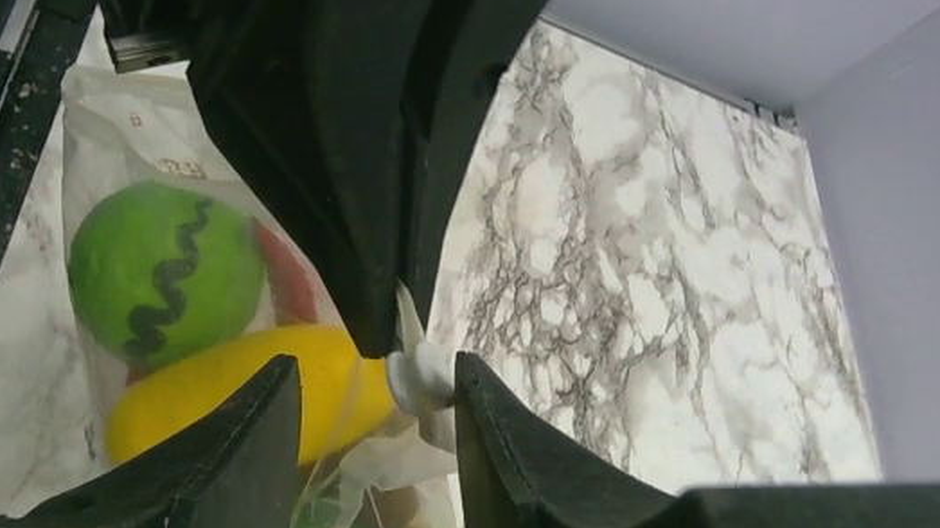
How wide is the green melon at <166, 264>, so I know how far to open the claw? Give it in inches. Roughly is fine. 3 in
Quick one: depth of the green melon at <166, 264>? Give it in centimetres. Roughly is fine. 27 cm
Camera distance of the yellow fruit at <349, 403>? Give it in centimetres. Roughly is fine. 28 cm
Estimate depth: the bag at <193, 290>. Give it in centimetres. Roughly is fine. 28 cm
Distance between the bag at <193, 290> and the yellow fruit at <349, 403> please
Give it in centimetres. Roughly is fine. 8 cm
